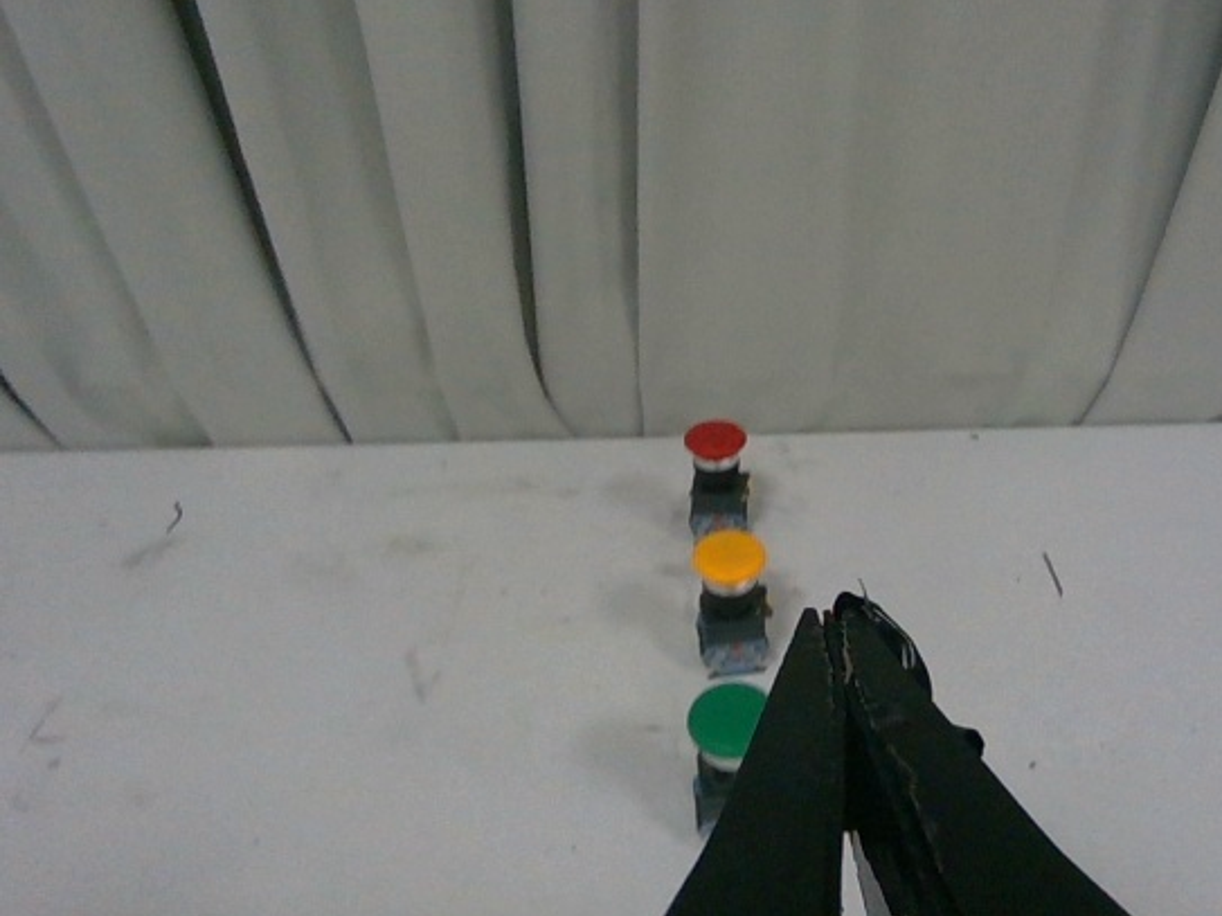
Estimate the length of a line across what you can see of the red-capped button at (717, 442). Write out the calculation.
True span: about 3.7 cm
Edge pixels: (685, 442), (746, 442)
Apparent span = 746 - 685 = 61 px
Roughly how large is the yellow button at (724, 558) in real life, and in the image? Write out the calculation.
True span: about 3.6 cm
Edge pixels: (694, 558), (766, 558)
Apparent span = 766 - 694 = 72 px
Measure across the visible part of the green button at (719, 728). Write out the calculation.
True span: about 3.1 cm
Edge pixels: (711, 754), (735, 684)
Apparent span = sqrt((735 - 711)^2 + (754 - 684)^2) = 74 px
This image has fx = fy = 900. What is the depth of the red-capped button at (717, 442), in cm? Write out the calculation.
Depth = focal length * true span / apparent span = 900 * 3.7 / 61 = 54.6 cm
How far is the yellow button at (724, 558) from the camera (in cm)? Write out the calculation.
Depth = focal length * true span / apparent span = 900 * 3.6 / 72 = 45.0 cm
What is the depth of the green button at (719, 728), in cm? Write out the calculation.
Depth = focal length * true span / apparent span = 900 * 3.1 / 74 = 37.7 cm
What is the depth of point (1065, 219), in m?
0.562
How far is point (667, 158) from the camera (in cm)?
54.0
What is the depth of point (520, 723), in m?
0.462
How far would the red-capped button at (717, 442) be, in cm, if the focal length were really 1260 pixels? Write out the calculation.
Depth = focal length * true span / apparent span = 1260 * 3.7 / 61 = 76.4 cm
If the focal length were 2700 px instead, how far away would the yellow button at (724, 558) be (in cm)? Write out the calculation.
Depth = focal length * true span / apparent span = 2700 * 3.6 / 72 = 135.0 cm
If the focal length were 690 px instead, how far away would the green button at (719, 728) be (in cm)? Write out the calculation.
Depth = focal length * true span / apparent span = 690 * 3.1 / 74 = 28.9 cm
